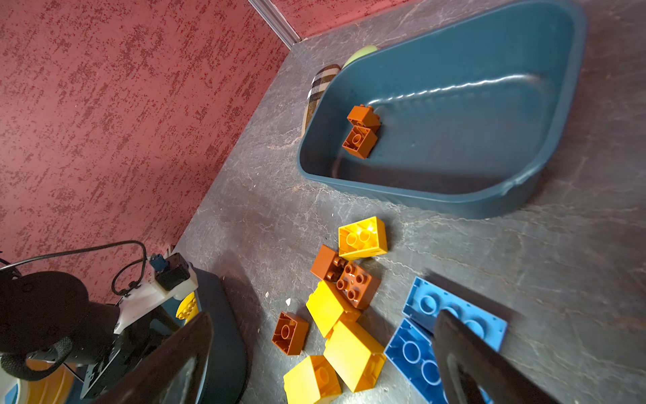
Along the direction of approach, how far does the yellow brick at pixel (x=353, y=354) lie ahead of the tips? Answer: The yellow brick at pixel (x=353, y=354): 0.050 m.
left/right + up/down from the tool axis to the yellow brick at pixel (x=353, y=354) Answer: 0.030 m right and 0.106 m down to line up with the yellow brick at pixel (x=353, y=354).
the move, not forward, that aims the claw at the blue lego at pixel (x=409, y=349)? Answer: Correction is 0.071 m right and 0.089 m down.
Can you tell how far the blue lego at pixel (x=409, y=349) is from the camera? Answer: It's about 0.172 m away.
